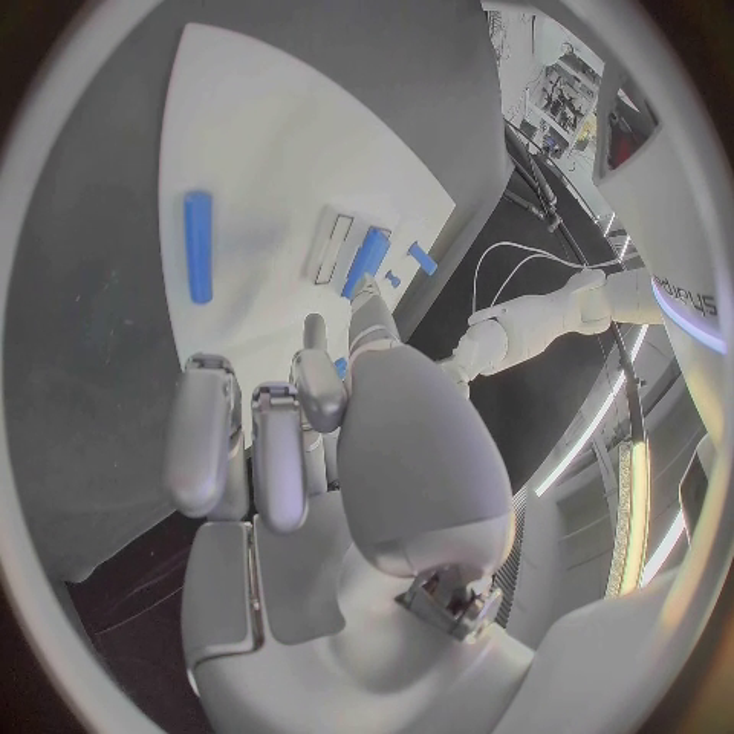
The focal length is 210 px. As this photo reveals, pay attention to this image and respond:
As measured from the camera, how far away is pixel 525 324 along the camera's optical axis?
0.34 m

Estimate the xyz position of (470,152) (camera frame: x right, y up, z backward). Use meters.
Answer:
(0.163, 0.253, -0.215)

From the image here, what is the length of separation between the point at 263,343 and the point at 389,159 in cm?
17.8

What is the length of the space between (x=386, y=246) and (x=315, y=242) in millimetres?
65

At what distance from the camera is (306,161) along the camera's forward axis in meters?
0.10

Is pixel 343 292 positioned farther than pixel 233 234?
Yes

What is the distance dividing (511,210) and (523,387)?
0.71 m

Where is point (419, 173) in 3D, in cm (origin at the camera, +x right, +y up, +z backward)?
(6.6, 16.9, -18.3)

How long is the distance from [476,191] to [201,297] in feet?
1.60

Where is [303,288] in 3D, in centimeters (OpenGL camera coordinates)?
(-5.2, 5.8, -18.3)

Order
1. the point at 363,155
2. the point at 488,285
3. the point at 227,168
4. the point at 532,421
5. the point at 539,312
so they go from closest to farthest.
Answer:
the point at 227,168
the point at 363,155
the point at 539,312
the point at 488,285
the point at 532,421

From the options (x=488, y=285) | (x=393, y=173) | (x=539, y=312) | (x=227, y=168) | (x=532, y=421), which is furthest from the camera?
(x=532, y=421)

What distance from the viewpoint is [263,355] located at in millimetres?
200

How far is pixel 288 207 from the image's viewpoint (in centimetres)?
11.5

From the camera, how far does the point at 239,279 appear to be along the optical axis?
0.12 meters

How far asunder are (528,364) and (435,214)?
0.97 metres

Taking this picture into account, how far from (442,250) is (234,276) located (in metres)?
0.44

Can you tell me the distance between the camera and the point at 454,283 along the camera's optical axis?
739 millimetres

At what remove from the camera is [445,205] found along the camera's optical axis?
0.28 m

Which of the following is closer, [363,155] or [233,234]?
[233,234]

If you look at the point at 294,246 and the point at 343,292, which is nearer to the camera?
the point at 294,246

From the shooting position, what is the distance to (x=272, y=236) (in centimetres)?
12.2

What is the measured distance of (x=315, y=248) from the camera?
159 mm
